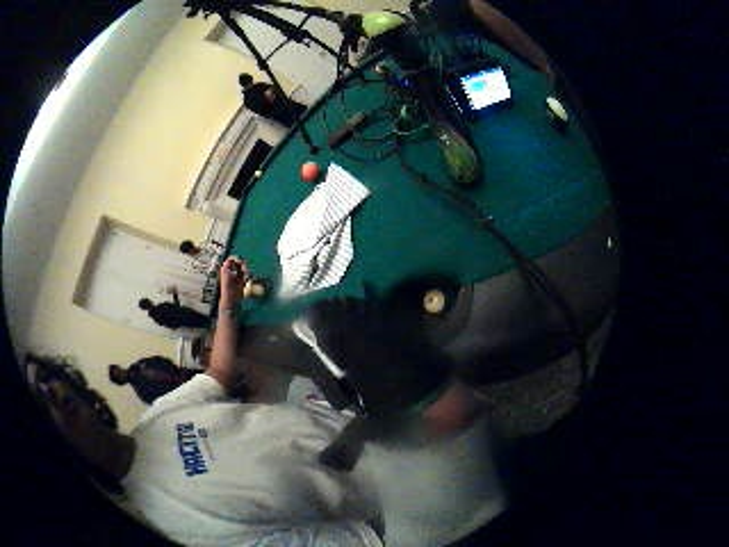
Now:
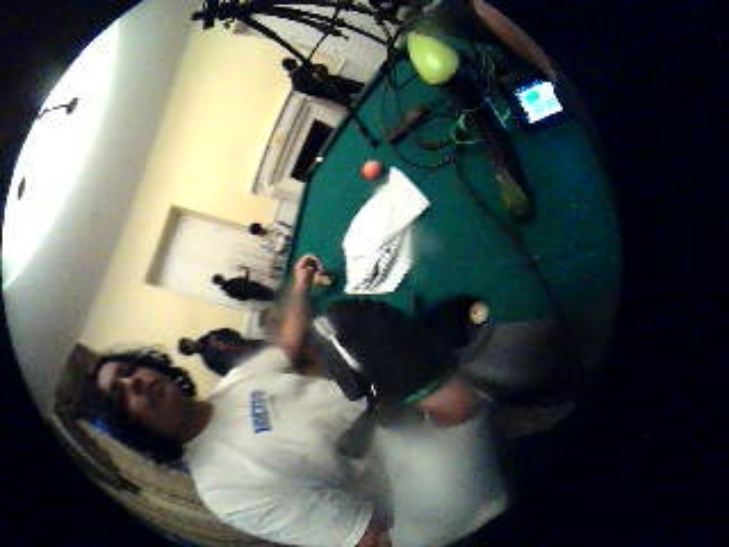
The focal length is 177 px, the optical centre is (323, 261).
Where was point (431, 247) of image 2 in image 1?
[375, 232]
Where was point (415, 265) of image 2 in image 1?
[359, 253]
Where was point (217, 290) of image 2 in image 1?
[144, 316]
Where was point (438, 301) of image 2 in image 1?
[391, 285]
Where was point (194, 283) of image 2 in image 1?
[121, 307]
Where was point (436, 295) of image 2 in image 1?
[386, 278]
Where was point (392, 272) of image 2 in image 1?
[334, 264]
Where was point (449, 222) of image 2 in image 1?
[393, 204]
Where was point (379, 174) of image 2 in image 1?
[318, 175]
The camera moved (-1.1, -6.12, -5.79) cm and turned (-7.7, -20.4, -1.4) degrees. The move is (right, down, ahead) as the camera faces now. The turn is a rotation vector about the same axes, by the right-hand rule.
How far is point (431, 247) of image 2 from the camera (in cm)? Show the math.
Same point in image 1: (375, 232)
Lens distortion: too large to triangulate
Depth: about 30.5 cm
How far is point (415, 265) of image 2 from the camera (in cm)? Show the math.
Same point in image 1: (359, 253)
Lens distortion: small
With the camera's turn undone = (359, 253) rotated by (7.7, 20.4, 1.4) degrees = (435, 227)
Shift in y = 227 - 265 = -38 px
Pixels from centre = 227 - 261 = -34 px
Depth = (focal length * move down - pixels from centre * move ahead) / shift = (177 * (-6.12) - (-34) * (-5.79)) / (-38) = (-1083.24 - 196.86) / (-38) = -1280.1 / (-38) = 33.7 cm
